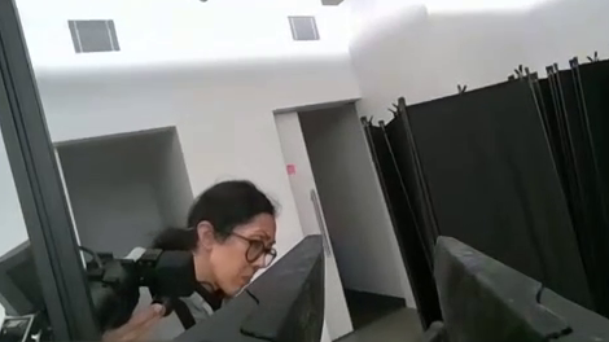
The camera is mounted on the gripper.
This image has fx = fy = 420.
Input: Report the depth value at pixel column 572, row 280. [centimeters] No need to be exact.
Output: Maybe 247 cm.
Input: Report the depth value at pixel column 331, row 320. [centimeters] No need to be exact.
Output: Maybe 369 cm.
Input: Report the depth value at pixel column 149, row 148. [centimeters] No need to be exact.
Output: Maybe 344 cm.
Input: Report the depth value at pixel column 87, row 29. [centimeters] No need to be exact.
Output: Maybe 307 cm.
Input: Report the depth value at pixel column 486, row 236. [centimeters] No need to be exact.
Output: Maybe 245 cm.
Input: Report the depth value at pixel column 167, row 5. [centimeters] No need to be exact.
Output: Maybe 331 cm.
